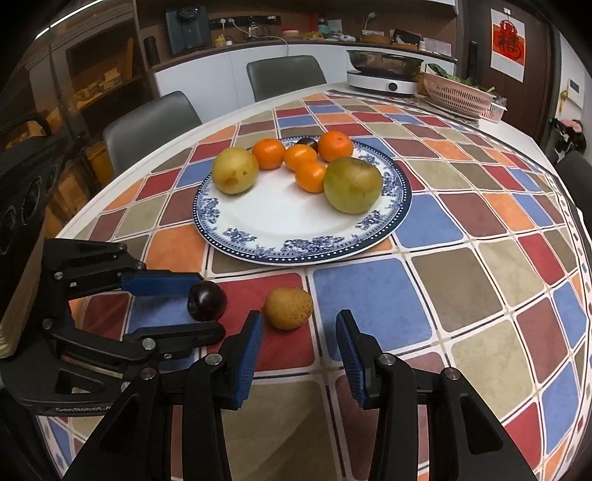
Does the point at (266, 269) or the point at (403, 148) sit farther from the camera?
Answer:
point at (403, 148)
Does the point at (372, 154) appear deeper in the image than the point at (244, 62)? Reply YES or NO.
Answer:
NO
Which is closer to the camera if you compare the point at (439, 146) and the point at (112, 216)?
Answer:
point at (112, 216)
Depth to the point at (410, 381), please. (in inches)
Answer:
2.5
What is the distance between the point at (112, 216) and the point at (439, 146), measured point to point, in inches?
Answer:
20.4
